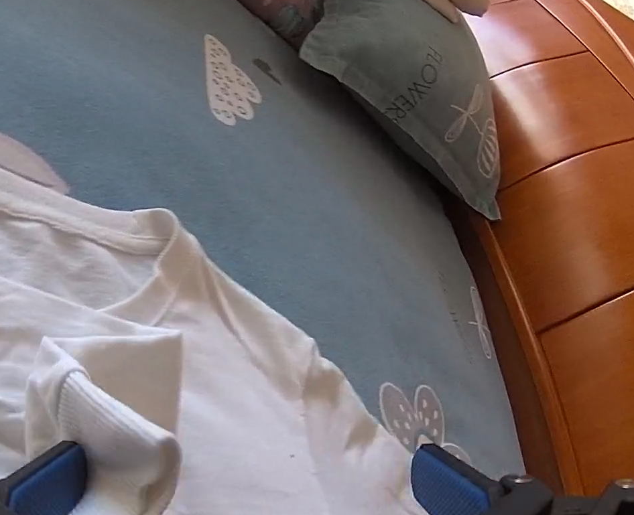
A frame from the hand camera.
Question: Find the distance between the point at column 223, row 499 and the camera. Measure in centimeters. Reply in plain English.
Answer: The point at column 223, row 499 appears at a camera distance of 19.1 centimeters.

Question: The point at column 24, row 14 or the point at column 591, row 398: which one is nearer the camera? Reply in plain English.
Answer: Weighing the point at column 24, row 14 against the point at column 591, row 398 for camera distance, the nearer is the point at column 24, row 14.

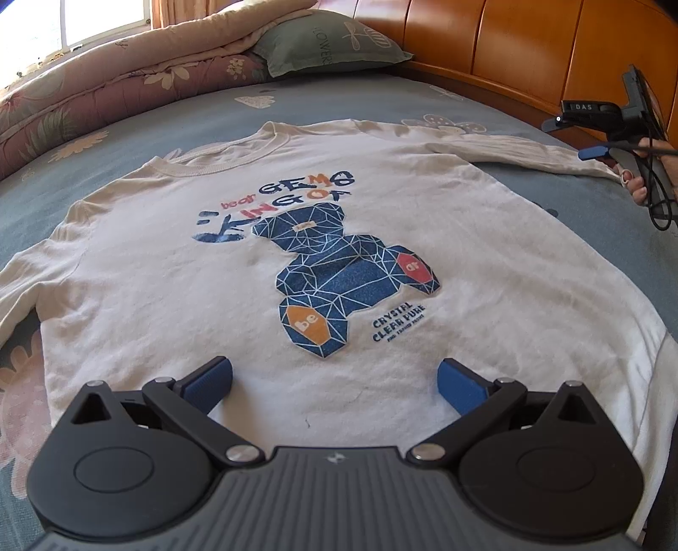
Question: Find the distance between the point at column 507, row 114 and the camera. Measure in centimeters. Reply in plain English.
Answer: The point at column 507, row 114 appears at a camera distance of 59.1 centimeters.

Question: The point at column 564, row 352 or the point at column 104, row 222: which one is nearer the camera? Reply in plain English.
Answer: Weighing the point at column 564, row 352 against the point at column 104, row 222 for camera distance, the nearer is the point at column 564, row 352.

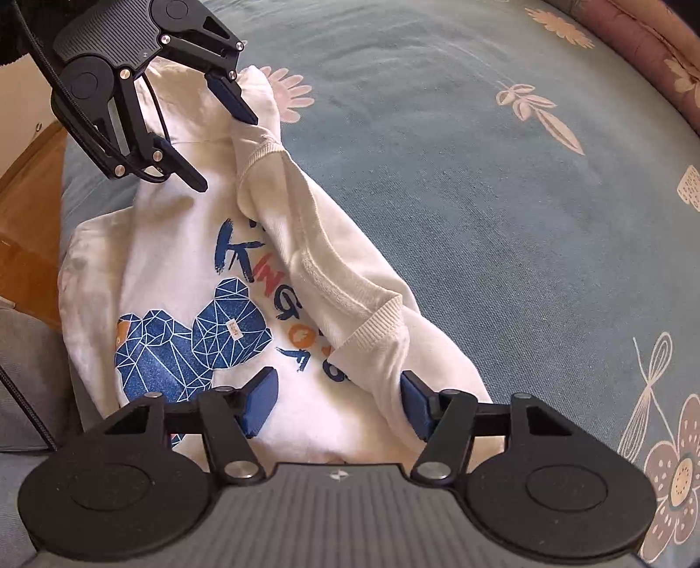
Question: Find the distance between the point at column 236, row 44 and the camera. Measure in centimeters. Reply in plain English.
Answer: The point at column 236, row 44 appears at a camera distance of 17.6 centimeters.

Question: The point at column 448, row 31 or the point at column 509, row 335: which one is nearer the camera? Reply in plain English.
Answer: Weighing the point at column 448, row 31 against the point at column 509, row 335 for camera distance, the nearer is the point at column 509, row 335.

